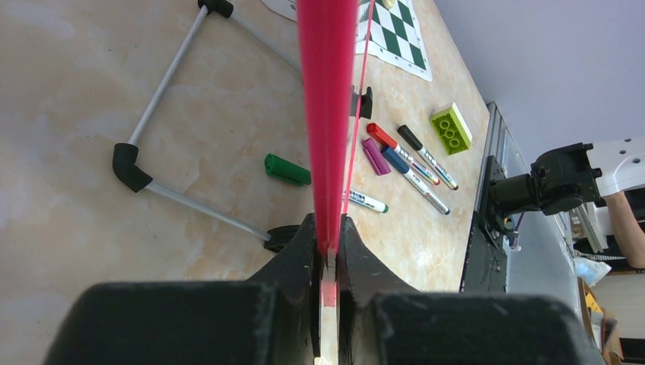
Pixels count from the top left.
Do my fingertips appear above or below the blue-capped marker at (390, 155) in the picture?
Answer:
Below
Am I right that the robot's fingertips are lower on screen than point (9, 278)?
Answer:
No
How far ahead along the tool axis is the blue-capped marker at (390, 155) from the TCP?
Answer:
Around 0.169 meters
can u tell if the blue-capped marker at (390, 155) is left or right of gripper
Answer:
Right
